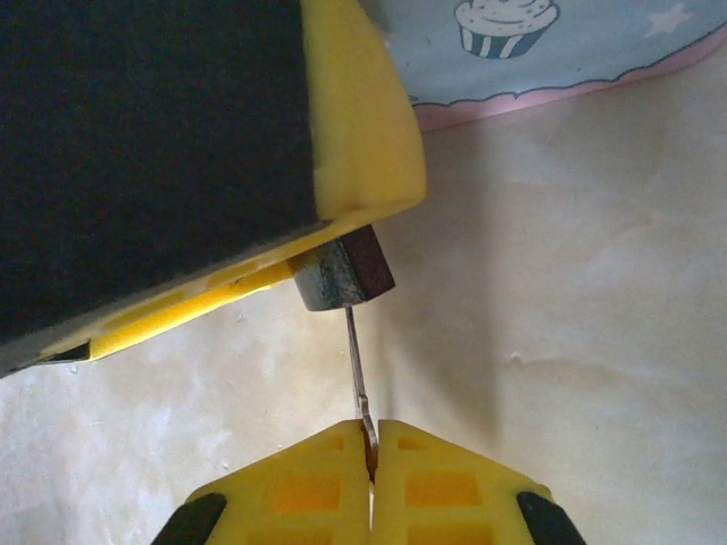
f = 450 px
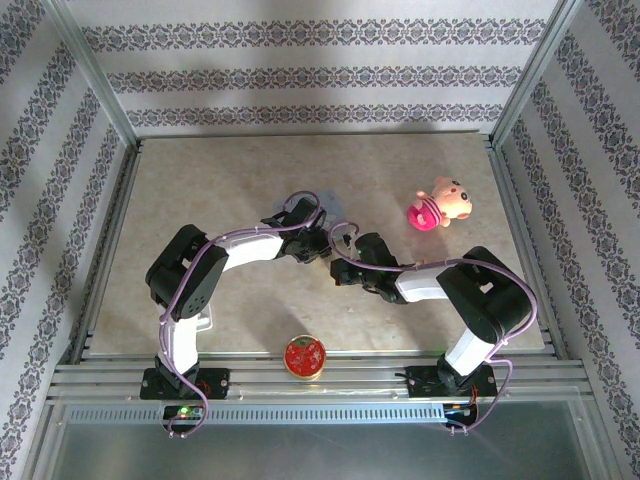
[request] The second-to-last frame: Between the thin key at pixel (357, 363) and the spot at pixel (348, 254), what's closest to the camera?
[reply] The spot at pixel (348, 254)
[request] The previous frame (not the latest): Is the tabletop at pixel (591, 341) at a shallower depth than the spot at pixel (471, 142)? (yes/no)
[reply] Yes
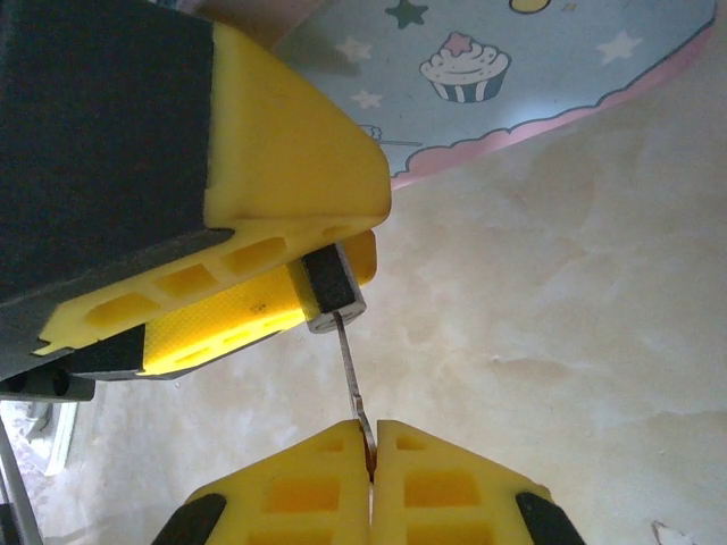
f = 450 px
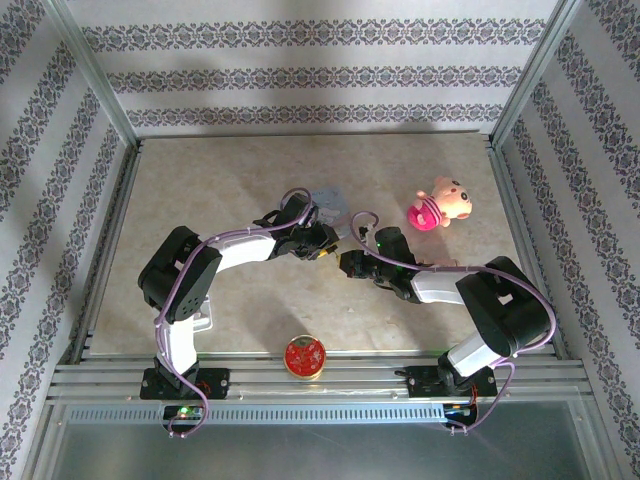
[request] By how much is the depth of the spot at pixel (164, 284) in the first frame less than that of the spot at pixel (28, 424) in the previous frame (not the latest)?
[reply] 30.8 cm
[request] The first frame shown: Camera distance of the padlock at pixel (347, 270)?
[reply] Roughly 7.5 cm
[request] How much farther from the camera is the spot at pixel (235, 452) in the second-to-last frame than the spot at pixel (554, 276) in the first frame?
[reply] 10.7 cm
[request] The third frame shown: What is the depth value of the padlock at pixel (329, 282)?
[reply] Roughly 9.2 cm
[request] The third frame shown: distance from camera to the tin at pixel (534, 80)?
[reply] Roughly 10.7 cm
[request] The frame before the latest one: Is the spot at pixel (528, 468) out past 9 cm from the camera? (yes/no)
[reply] Yes
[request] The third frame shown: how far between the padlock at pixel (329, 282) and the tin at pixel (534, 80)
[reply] Roughly 7.0 cm
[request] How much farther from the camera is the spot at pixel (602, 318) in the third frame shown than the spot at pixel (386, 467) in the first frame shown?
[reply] 3.7 cm
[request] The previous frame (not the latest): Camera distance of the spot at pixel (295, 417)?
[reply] Roughly 17.6 cm
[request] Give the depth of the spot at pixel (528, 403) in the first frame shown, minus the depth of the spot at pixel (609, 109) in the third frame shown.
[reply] -2.6 cm
